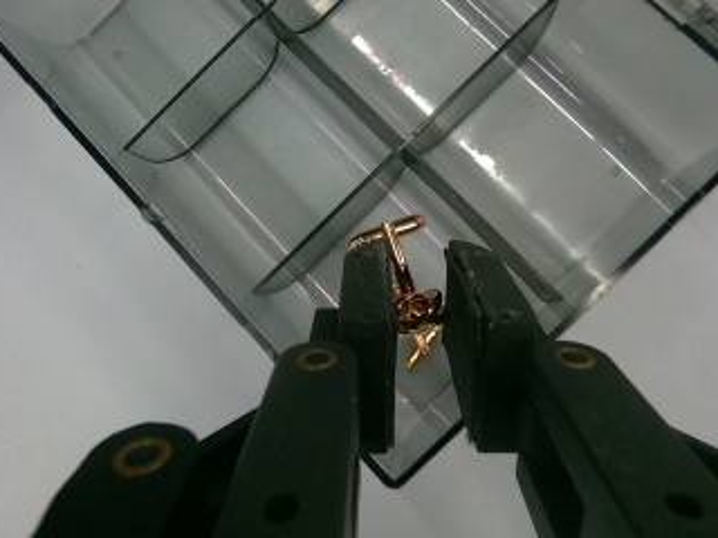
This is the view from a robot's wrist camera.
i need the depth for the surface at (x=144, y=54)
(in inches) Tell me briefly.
The surface at (x=144, y=54) has a depth from the camera of 6.9 inches.
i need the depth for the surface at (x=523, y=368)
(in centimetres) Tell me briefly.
From where the picture was taken, the surface at (x=523, y=368) is about 7.4 centimetres away.
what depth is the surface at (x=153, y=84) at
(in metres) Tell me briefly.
The camera is separated from the surface at (x=153, y=84) by 0.174 metres.
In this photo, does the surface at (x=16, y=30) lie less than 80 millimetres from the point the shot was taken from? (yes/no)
No
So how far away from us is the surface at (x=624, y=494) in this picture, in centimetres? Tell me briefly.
The surface at (x=624, y=494) appears at a camera distance of 4.7 centimetres.
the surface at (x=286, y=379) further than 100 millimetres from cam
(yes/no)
No
